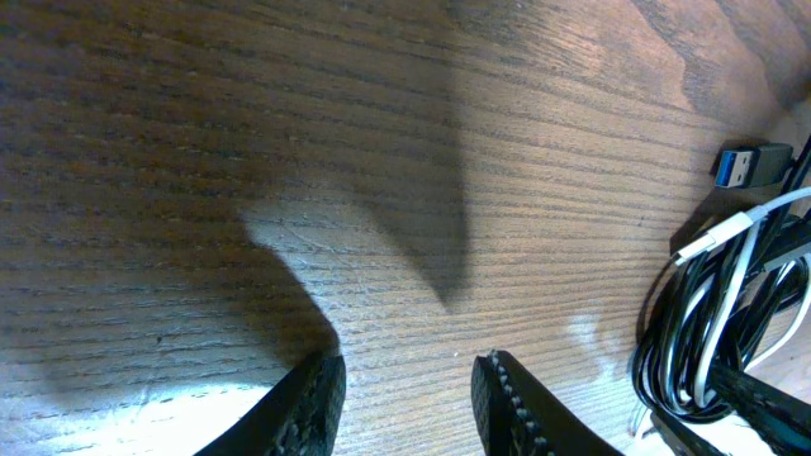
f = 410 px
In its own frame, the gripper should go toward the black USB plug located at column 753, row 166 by 12.3 cm right and 2.8 cm up.
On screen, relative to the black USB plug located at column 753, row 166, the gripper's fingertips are lower.
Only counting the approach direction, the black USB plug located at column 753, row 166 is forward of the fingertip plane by 6.9 cm.
